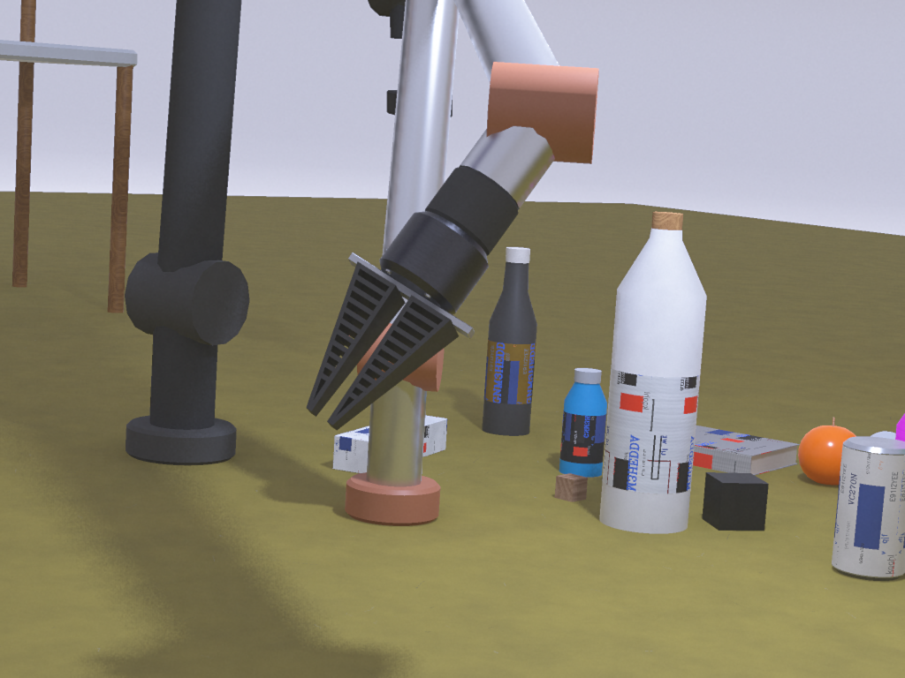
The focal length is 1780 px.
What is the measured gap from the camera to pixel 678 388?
1725 millimetres

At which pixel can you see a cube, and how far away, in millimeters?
(734, 501), 1770 millimeters

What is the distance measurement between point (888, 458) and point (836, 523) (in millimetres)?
83

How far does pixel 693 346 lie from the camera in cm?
172.8

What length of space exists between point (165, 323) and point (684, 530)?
59.6 cm

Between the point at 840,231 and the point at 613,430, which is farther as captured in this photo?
the point at 840,231

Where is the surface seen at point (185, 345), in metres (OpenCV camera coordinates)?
(-0.288, 0.007, 1.918)

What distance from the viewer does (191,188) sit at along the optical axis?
6.231 ft

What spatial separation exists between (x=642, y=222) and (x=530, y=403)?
4.61 m

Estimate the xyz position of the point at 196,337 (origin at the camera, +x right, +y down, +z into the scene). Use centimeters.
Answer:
(-27.3, -0.1, 190.2)

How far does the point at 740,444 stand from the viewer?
2113mm

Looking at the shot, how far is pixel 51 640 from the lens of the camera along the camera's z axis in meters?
1.29

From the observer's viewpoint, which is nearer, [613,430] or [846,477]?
[846,477]

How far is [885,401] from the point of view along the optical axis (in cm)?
268.8

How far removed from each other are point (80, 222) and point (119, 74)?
2037 mm

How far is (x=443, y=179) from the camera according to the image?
5.703 feet

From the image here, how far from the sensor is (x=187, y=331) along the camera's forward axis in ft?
6.24

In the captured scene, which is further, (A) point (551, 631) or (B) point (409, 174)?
(B) point (409, 174)
